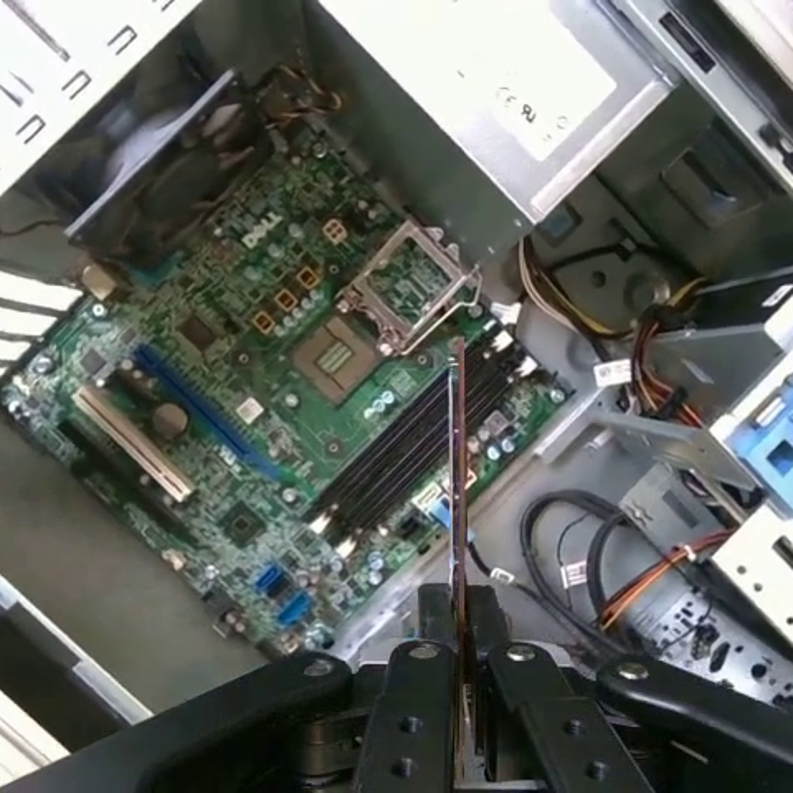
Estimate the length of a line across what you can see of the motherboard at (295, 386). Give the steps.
Actual size ≈ 24.9 cm
Endpoints: (142, 538), (442, 241)
Size in the image = √((442 - 142)² + (538 - 241)²) = 422 px
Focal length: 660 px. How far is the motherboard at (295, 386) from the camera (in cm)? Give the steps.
Depth = focal length · actual size / size in the image = 660 · 24.9 / 422 = 38.9 cm
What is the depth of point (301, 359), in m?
0.387
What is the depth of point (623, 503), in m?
0.361
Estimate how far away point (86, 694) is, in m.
0.241
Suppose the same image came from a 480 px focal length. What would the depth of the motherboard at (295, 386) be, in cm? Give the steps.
Depth = focal length · actual size / size in the image = 480 · 24.9 / 422 = 28.3 cm
